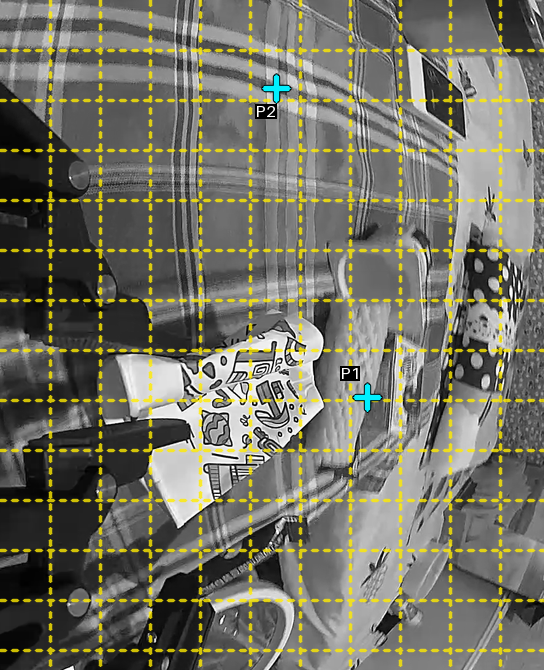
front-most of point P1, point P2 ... point P2
